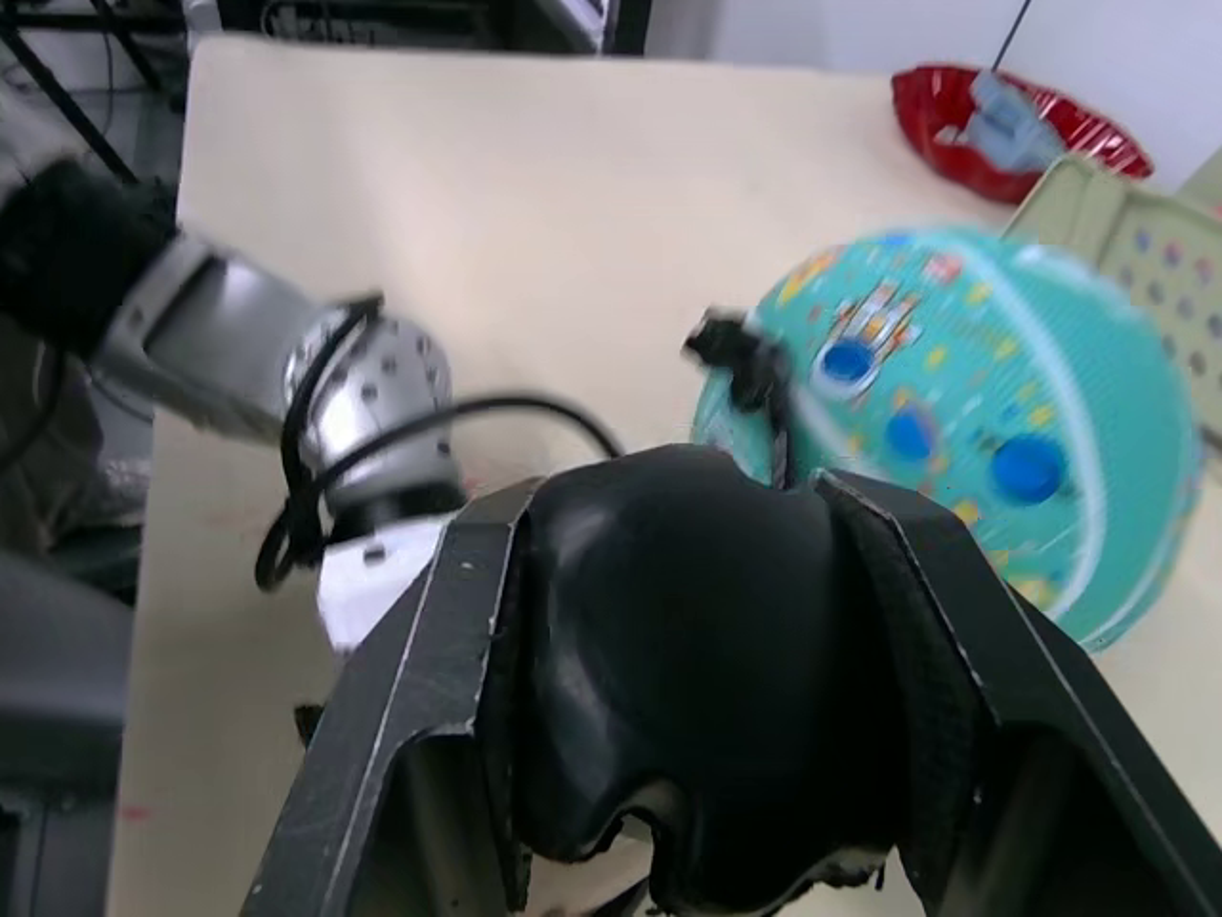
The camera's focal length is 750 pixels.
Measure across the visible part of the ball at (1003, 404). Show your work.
Actual size: about 14.4 cm
Edge pixels: (788, 275), (1187, 516)
Size in the image = sqrt((1187 - 788)^2 + (516 - 275)^2) = 466 px
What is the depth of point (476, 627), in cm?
6.4
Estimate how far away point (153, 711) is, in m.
0.26
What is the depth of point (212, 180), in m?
0.49
